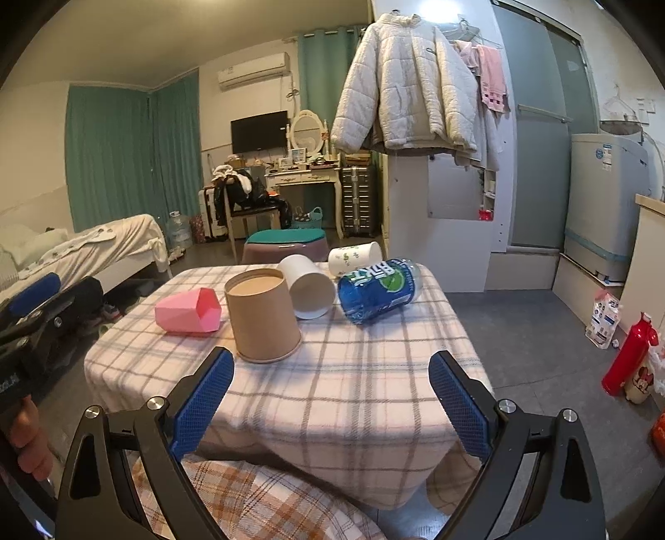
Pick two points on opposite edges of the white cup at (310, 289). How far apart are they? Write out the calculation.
Real span: about 10.5 cm
Opposite edges: (297, 254), (321, 316)
Apparent span = sqrt((321 - 297)^2 + (316 - 254)^2) = 66 px
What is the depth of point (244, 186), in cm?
181.6
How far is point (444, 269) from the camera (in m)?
1.356
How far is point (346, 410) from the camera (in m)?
0.216
